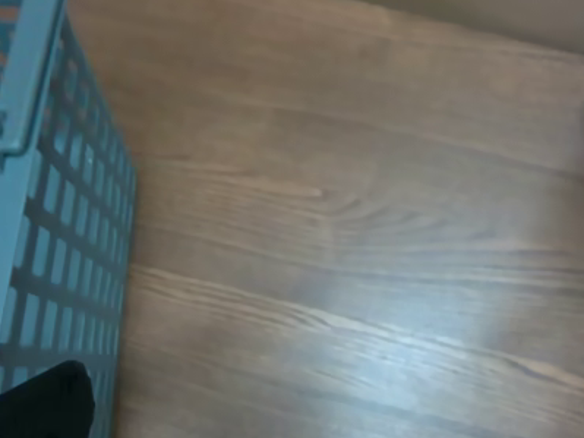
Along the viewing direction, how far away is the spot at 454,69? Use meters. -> 0.548 meters.
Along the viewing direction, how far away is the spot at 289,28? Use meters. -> 0.571 meters.
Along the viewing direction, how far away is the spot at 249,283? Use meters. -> 0.475 meters.
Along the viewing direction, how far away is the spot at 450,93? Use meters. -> 0.539 meters.
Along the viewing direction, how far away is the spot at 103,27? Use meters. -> 0.577 meters.
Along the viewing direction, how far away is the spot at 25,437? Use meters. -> 0.080 meters.
